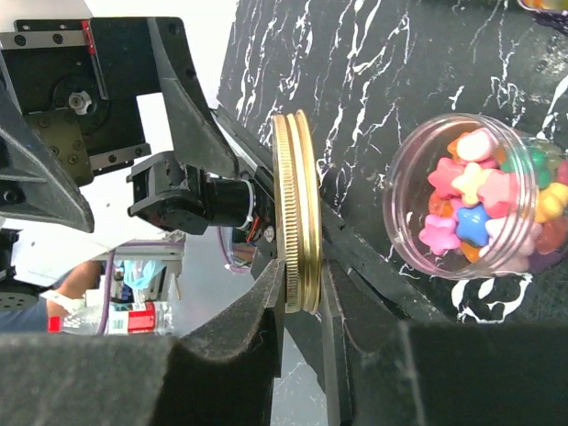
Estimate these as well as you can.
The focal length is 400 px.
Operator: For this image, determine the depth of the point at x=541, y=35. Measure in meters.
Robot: 0.213 m
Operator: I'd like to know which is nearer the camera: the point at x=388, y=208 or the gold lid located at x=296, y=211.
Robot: The gold lid located at x=296, y=211
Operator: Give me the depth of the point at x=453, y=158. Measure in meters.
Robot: 0.216 m
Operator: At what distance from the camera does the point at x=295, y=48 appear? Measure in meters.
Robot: 0.466 m
